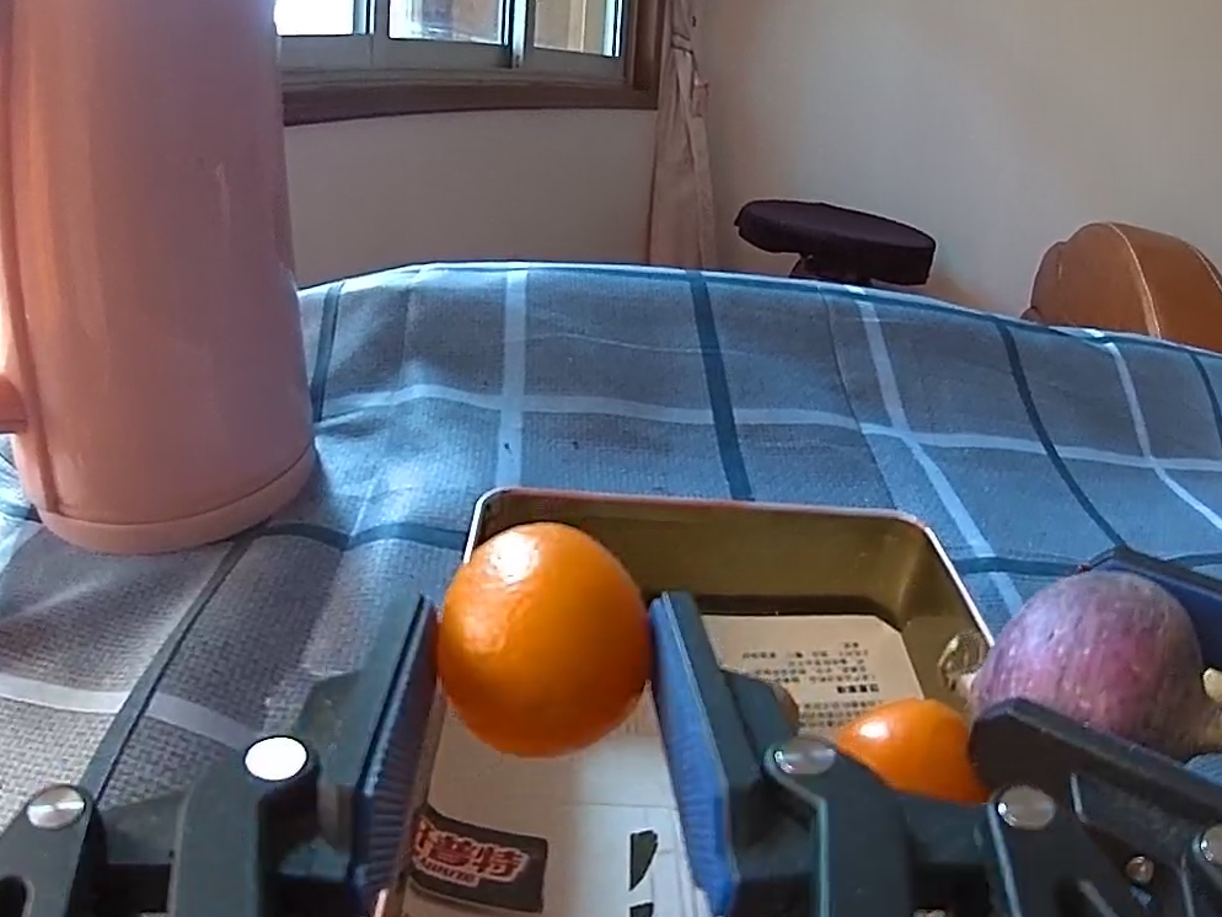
Prompt: Suppose a pointer is wrongly resting on the pink kettle instead of the orange at x=545, y=634. To fix it, should it slide right or left in the picture?
1: left
2: right
Response: 2: right

Prompt: Tearing strips off a print of this image starting at its bottom, which of the pink kettle or the orange at x=545, y=634 is torn away first?
1: the orange
2: the pink kettle
Response: 1: the orange

Prompt: Which would a vertical shutter slit moving right-to-left across the frame expose last, the pink kettle or the orange at x=545, y=634?
1: the pink kettle
2: the orange
Response: 1: the pink kettle

Prompt: Suppose the orange at x=545, y=634 and the pink kettle were aligned directly in front of the lens, one behind the other. Which would be hidden, the orange at x=545, y=634 or the pink kettle?
1: the orange
2: the pink kettle
Response: 2: the pink kettle

